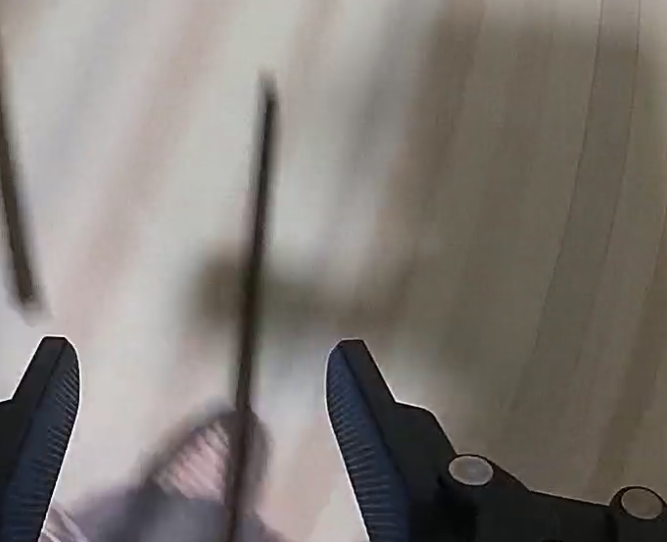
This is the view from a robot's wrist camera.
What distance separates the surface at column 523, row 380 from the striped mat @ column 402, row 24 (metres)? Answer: Around 0.106 metres
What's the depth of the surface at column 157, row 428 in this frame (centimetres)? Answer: Around 15.5 centimetres
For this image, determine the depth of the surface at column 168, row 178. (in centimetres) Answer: Around 16.0 centimetres
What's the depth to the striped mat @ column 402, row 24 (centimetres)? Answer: Around 16.6 centimetres
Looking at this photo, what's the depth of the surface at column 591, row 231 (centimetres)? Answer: Around 16.4 centimetres
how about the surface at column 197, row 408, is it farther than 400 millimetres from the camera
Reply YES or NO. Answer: NO
